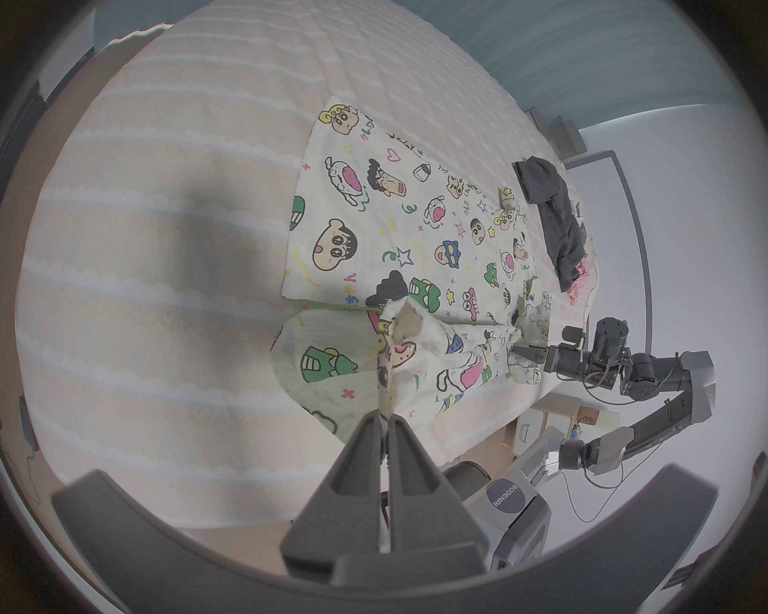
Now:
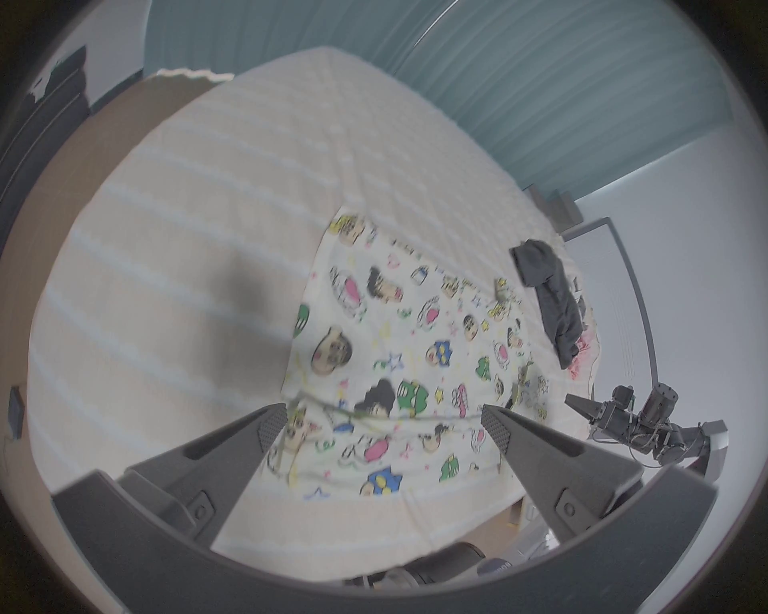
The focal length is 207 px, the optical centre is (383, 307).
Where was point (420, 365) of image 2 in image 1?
[430, 263]
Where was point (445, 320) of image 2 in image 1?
[452, 221]
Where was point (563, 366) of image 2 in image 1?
[563, 289]
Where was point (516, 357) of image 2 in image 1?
[521, 270]
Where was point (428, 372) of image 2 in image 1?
[438, 271]
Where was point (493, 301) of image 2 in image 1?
[498, 209]
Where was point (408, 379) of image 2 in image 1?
[419, 277]
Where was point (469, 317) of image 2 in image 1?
[476, 221]
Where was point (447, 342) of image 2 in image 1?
[455, 243]
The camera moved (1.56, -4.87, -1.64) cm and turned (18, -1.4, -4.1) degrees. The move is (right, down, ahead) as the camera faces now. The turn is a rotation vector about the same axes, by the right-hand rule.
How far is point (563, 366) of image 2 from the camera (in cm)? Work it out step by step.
Match in image 1: (563, 289)
Lens distortion: too large to triangulate
Depth ≈ 61.0 cm
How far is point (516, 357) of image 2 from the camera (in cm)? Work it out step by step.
Match in image 1: (521, 270)
Lens distortion: too large to triangulate
Depth ≈ 42.5 cm
